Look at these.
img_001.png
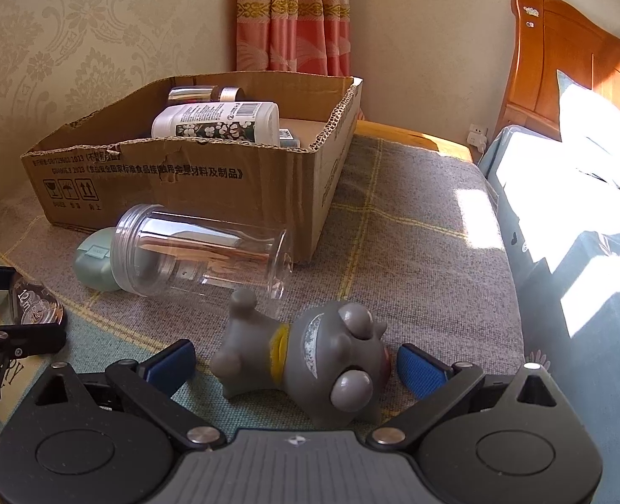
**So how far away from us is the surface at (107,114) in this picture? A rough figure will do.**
26 cm

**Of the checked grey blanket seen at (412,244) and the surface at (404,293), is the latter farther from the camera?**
no

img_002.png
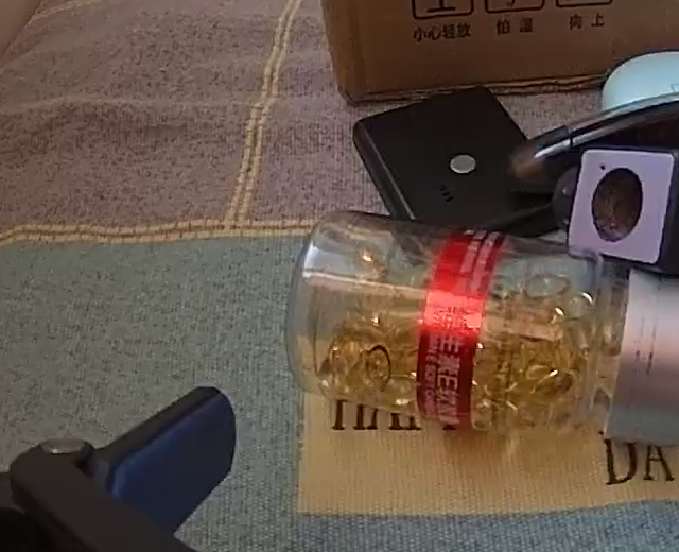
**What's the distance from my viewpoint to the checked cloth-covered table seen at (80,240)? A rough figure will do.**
25 cm

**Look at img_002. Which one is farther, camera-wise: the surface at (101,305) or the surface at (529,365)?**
the surface at (101,305)

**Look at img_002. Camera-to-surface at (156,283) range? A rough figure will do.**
24 cm

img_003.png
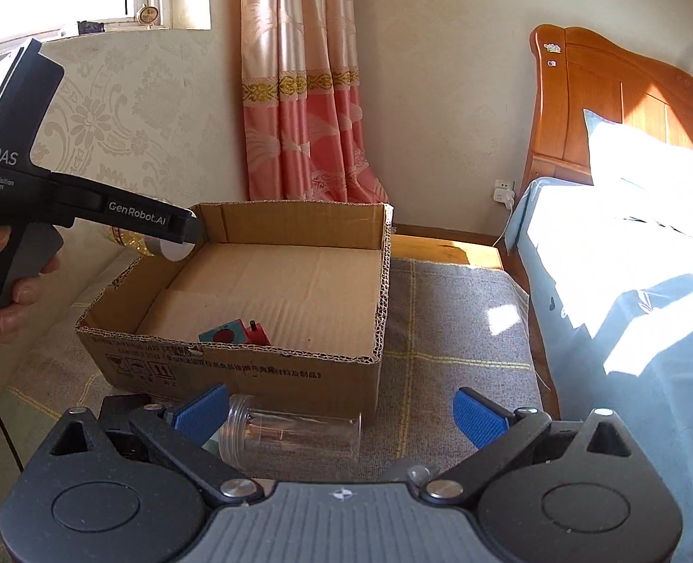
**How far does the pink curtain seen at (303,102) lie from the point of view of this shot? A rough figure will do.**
81 cm

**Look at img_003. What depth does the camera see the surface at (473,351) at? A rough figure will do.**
31 cm

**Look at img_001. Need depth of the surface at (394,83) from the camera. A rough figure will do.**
117 cm

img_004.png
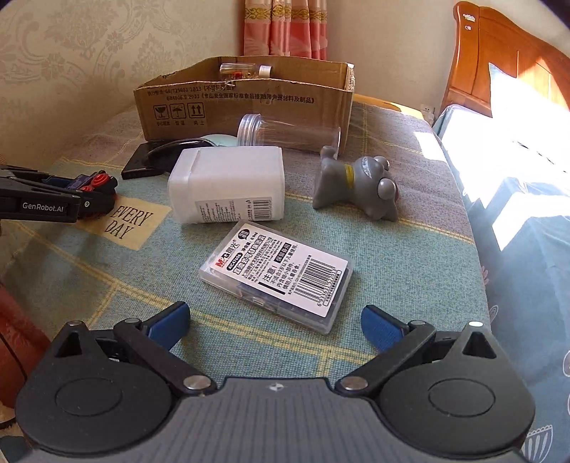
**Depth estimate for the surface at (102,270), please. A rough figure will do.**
17 cm

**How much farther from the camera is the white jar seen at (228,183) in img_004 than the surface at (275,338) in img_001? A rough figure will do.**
6 cm

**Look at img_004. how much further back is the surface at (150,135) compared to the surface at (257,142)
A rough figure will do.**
7 cm

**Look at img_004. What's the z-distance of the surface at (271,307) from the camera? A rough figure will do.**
15 cm

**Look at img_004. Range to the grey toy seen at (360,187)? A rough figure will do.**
19 cm

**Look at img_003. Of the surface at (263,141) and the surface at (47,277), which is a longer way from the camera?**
the surface at (263,141)

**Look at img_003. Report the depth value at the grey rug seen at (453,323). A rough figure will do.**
34 cm

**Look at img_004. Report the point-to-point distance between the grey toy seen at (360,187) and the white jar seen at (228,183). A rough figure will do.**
10 cm

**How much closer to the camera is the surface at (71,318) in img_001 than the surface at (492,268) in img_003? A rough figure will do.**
27 cm

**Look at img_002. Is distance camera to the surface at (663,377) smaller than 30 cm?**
yes

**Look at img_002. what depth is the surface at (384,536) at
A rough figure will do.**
17 cm

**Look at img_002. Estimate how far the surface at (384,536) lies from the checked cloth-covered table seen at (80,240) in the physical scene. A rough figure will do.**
14 cm

